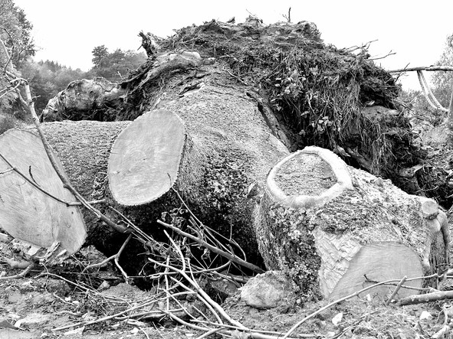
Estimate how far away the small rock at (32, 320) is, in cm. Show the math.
Opposite edges: (14, 326), (51, 315)
Actual size ≈ 22.8 cm
Apparent size = √((51 − 14)² + (326 − 315)²) = 39 px
Focal length ≈ 500 px
Distance = focal length × actual size ÷ apparent size = 500 × 22.8 ÷ 39 = 292.3 cm
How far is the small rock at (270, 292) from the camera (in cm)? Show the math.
Opposite edges: (240, 290), (293, 289)
Actual size ≈ 27.9 cm
Apparent size = √((293 − 240)² + (290 − 289)²) = 53 px
Distance = focal length × actual size ÷ apparent size = 500 × 27.9 ÷ 53 = 263.2 cm
